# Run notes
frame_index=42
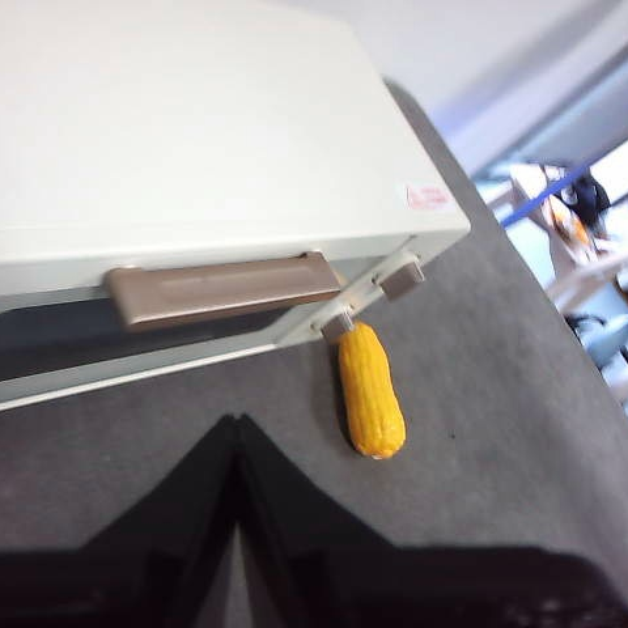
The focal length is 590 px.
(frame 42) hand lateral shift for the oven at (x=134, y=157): 4.9 centimetres left.
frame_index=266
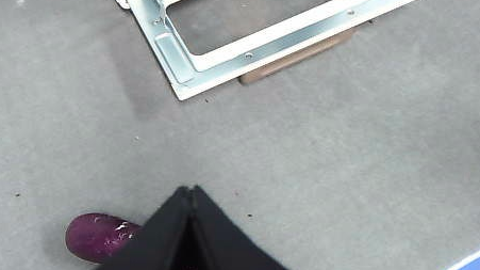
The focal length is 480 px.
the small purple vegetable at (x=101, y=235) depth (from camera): 42.2 centimetres.
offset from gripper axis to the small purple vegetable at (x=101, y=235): 7.7 centimetres left; 18.4 centimetres down.
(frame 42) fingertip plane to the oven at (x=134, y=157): 18.4 centimetres.
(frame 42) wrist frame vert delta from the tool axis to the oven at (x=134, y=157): 4.2 centimetres up.
